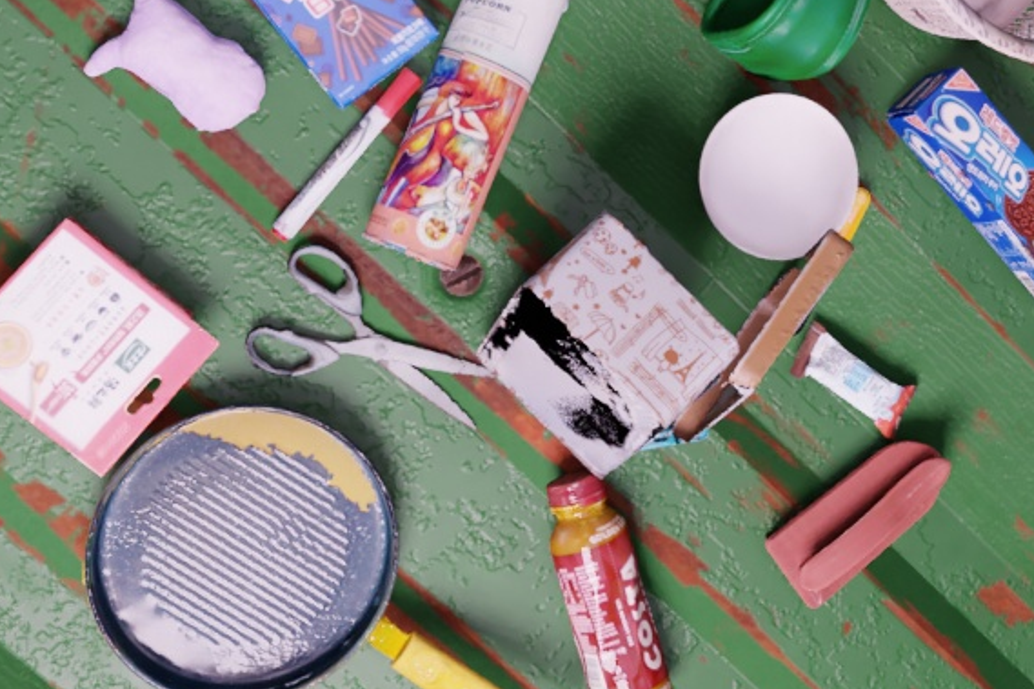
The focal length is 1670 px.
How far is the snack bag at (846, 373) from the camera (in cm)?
124.9
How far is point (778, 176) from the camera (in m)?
1.18
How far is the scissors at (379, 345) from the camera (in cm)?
115.2
